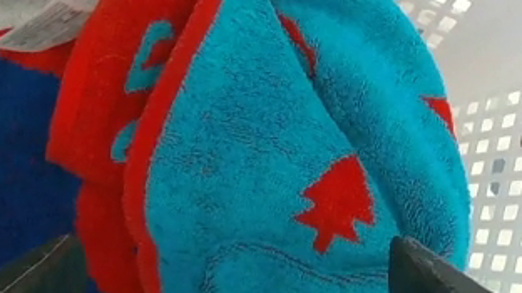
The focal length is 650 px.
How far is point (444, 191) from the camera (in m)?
0.225
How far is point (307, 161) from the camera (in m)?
0.222
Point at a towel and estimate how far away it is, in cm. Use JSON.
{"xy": [290, 144], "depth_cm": 22.2}
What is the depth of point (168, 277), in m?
0.214
